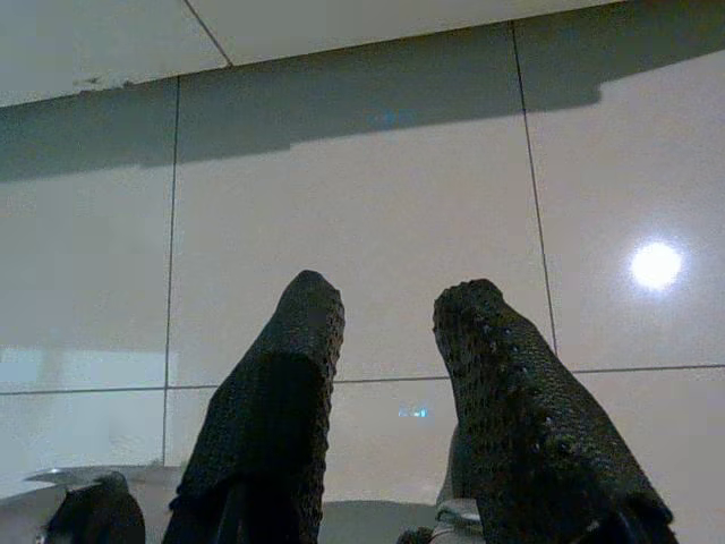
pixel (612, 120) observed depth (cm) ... 65.1
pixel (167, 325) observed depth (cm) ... 73.0
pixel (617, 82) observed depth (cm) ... 65.9
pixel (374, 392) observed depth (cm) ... 64.7
